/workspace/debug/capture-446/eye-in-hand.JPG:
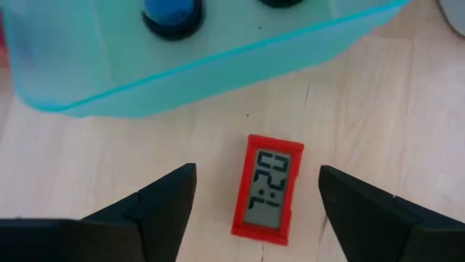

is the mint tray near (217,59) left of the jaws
Yes
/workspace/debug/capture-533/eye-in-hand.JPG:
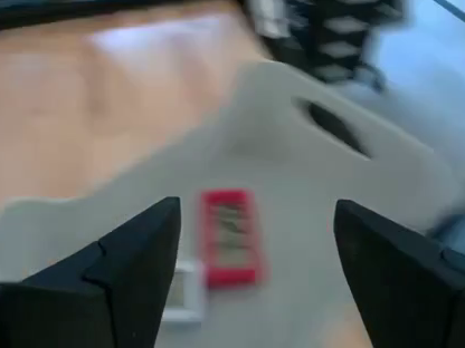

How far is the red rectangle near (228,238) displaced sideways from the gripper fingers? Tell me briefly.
Looks like 0.7cm left.
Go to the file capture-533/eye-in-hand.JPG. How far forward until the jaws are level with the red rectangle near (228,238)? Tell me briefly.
Roughly 9.8cm ahead of the tips.
